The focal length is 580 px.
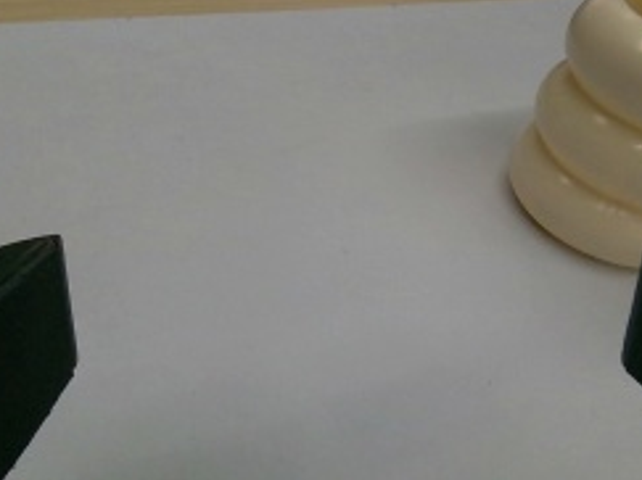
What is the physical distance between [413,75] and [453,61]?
41 millimetres

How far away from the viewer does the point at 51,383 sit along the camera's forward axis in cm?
8.1

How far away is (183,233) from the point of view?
244 millimetres

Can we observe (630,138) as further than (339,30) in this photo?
No

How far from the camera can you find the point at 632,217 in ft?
0.804

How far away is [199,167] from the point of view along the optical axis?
27.6cm

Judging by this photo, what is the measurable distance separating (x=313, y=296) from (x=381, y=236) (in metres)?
0.050

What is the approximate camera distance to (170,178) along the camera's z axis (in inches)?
10.56

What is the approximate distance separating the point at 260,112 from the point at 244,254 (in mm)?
109

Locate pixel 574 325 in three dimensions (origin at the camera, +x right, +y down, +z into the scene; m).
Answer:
(0.106, 0.036, 0.240)

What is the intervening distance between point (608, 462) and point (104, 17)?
0.405 meters

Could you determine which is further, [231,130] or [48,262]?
[231,130]

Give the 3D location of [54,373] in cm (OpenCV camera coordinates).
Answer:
(-3.9, 1.9, 8.2)

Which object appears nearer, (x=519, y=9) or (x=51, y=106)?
(x=51, y=106)

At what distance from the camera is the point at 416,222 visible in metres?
0.271

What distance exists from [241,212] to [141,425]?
108 millimetres

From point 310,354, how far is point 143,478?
0.231ft

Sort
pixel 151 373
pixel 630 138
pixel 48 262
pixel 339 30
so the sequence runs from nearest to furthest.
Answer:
pixel 48 262 → pixel 151 373 → pixel 630 138 → pixel 339 30

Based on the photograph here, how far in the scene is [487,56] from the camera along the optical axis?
16.12 inches

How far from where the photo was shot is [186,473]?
0.568ft

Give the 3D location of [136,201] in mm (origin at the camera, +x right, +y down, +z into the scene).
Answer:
(-82, -17, 254)

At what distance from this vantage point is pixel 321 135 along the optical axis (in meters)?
0.311

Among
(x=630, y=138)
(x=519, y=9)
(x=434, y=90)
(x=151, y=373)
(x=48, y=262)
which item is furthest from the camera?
(x=519, y=9)
